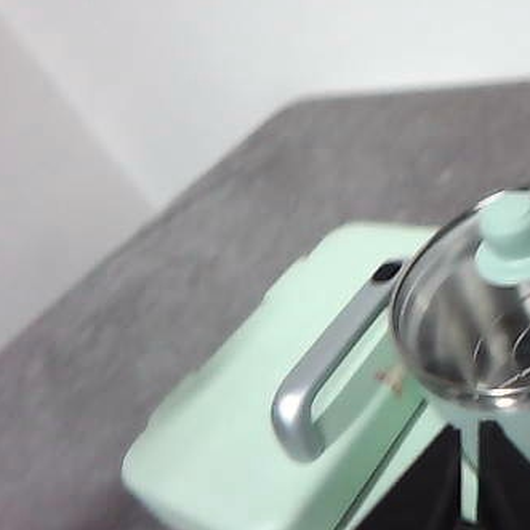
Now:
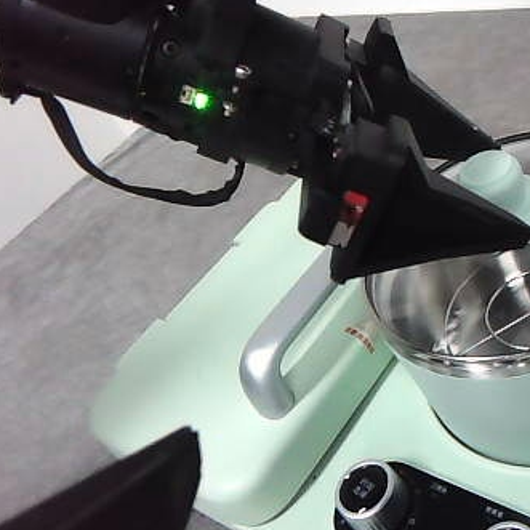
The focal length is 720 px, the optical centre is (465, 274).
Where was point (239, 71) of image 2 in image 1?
moved
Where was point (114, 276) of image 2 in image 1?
[146, 339]
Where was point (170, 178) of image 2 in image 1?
[201, 246]
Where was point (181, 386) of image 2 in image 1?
[213, 437]
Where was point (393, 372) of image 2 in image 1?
[421, 416]
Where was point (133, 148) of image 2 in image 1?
[165, 220]
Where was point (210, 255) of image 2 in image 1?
[239, 316]
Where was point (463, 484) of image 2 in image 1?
hidden
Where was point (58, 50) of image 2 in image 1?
moved
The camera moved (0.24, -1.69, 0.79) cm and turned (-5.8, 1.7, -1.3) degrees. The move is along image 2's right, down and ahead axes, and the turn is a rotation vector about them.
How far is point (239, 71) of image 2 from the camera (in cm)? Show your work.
In image 1: it moved, so can't triangulate
Depth ~ 25.3 cm
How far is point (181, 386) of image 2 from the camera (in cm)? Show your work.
In image 1: (213, 437)
Lens distortion: small
Corrected for the turn = (213, 437) rotated by (5.8, -1.7, 1.3) degrees = (191, 357)
Shift in y = 357 - 386 = -29 px
Pixels from centre = 357 - 274 = 83 px
Depth = (focal length * move down - pixels from centre * move ahead) / shift = (720 * (-1.69) - 83 * 0.79) / (-29) = (-1216.8 - 65.57) / (-29) = -1282.37 / (-29) = 44.2 cm
